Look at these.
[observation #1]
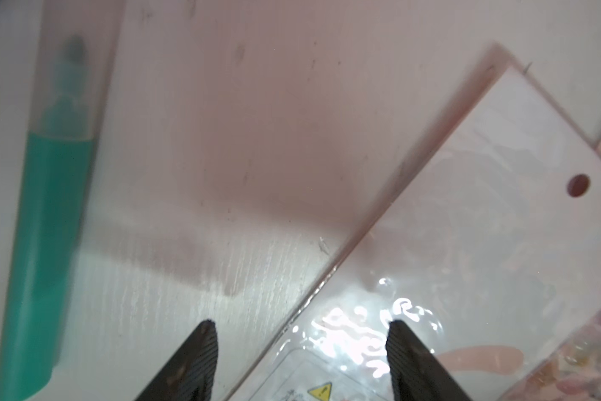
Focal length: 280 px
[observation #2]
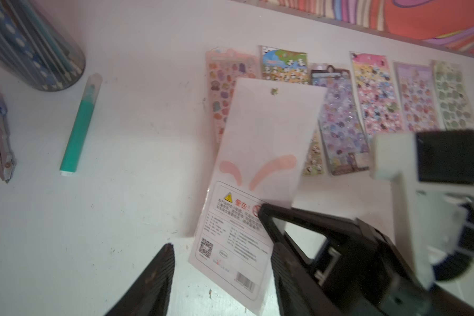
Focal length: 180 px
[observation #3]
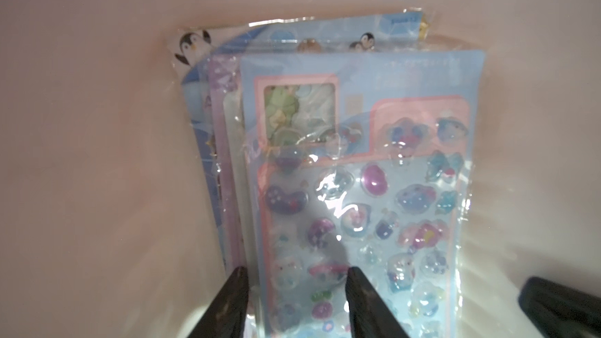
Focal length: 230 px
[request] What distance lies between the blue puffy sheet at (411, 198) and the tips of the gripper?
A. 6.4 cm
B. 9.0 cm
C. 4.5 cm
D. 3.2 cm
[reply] A
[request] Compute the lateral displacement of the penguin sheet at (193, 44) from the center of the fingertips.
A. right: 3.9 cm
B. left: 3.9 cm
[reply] B
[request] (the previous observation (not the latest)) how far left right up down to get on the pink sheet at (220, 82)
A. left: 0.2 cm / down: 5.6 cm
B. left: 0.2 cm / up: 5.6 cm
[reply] B
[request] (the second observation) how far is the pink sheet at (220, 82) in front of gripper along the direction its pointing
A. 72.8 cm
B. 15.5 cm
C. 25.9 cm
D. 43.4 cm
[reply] C
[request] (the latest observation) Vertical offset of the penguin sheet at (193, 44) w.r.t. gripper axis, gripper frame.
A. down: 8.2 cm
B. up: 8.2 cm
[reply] B
